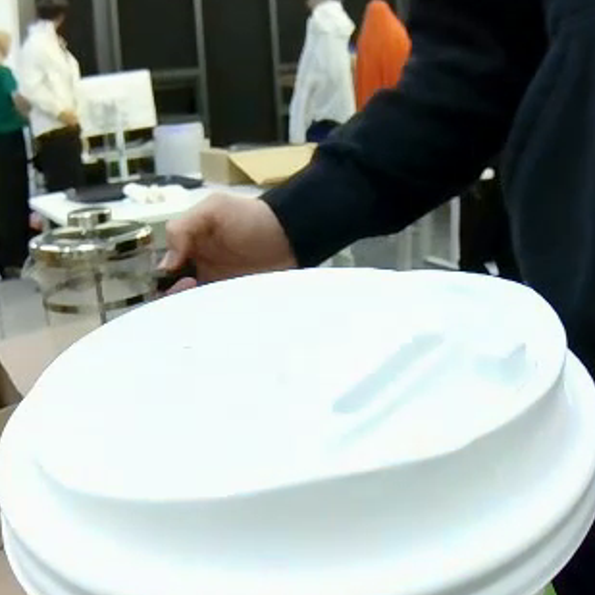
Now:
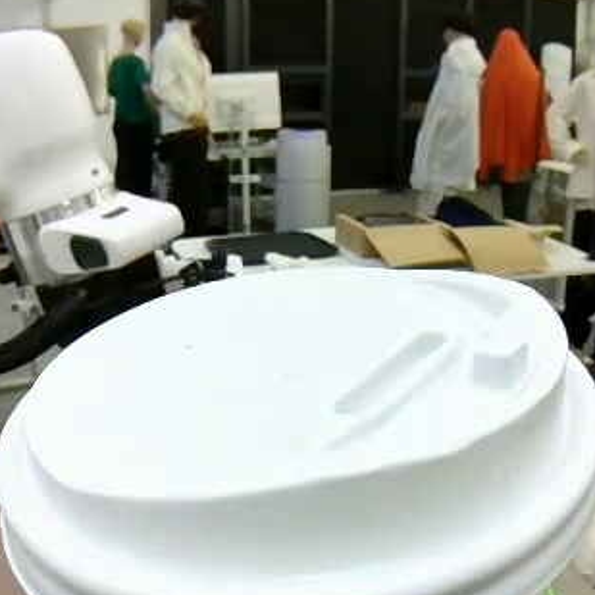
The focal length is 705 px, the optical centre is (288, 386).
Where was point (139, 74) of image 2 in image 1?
[8, 82]
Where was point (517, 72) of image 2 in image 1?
[389, 41]
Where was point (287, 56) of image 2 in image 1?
[159, 61]
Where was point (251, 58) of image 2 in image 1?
[123, 65]
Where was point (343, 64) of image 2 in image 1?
[216, 64]
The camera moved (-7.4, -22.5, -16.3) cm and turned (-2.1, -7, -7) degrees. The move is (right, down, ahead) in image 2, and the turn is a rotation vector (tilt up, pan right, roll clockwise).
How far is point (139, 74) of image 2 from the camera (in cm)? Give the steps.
Same point in image 1: (8, 82)
Lens distortion: too large to triangulate
Estimated depth ≈ 430.7 cm
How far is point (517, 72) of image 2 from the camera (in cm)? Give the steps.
Same point in image 1: (389, 41)
Lens distortion: too large to triangulate
Estimated depth ≈ 425.2 cm
